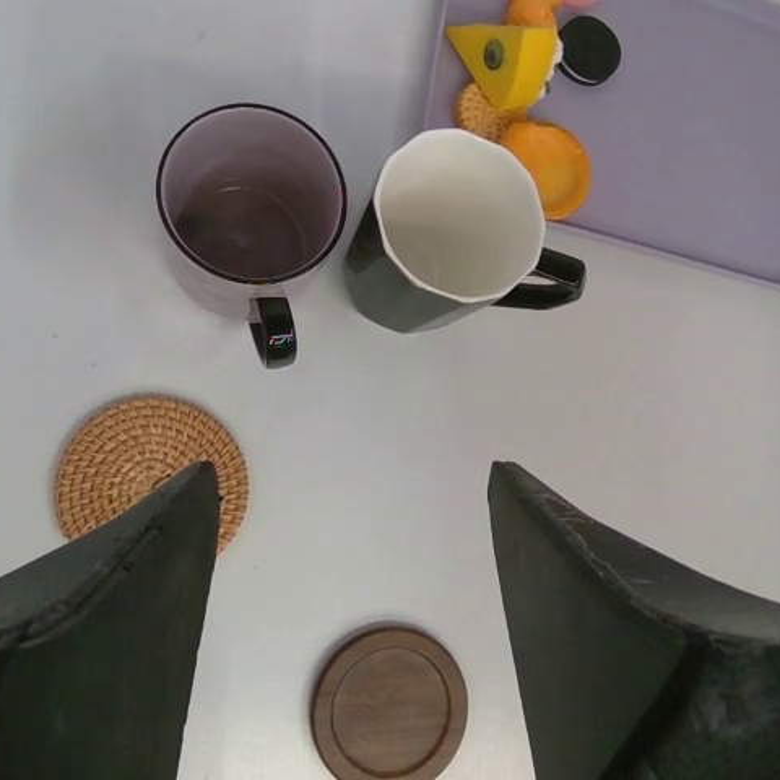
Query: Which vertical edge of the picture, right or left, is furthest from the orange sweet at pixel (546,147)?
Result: Left.
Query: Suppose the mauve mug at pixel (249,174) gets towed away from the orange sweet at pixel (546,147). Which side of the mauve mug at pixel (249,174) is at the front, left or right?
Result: Left.
